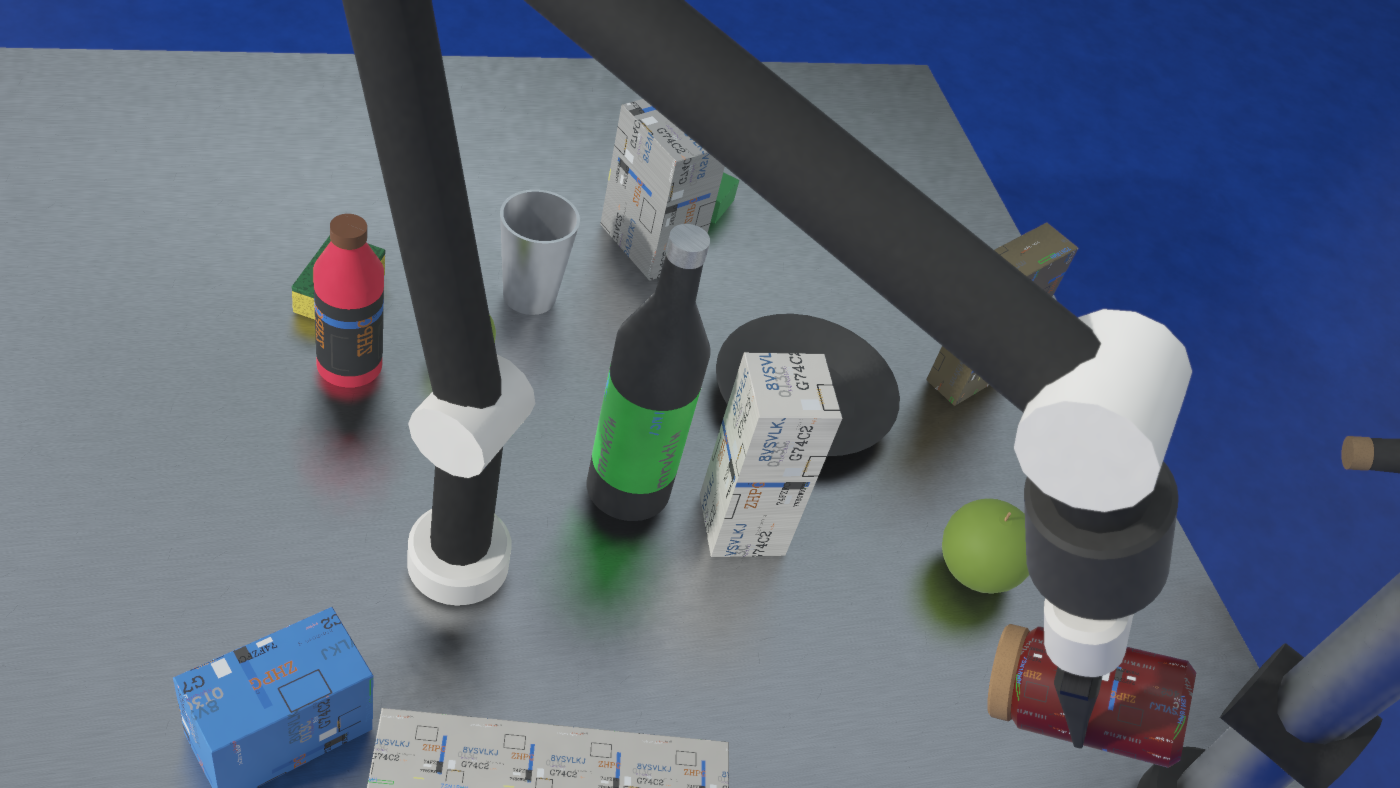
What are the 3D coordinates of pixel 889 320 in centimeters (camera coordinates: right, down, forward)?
(19.9, -7.7, 140.5)

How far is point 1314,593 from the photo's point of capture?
2.072 m

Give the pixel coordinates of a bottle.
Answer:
[652,388]

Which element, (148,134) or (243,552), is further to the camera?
(148,134)

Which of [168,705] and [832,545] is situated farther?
[832,545]

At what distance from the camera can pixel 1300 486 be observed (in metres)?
2.220

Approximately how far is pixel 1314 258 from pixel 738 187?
164.0 centimetres

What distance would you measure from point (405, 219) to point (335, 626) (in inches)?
12.38

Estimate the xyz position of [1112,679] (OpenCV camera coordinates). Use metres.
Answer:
(0.253, 0.175, 0.821)

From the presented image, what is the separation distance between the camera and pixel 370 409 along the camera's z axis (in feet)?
3.933

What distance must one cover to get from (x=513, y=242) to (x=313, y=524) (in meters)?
0.316

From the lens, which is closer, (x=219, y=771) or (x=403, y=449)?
(x=219, y=771)

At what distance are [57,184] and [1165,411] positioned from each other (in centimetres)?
112.2

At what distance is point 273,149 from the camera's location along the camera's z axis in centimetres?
139.9

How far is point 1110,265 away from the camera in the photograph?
251.2cm

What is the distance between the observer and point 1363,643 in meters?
0.817

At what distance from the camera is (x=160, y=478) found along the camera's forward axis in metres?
1.110

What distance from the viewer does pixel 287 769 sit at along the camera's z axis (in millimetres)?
964
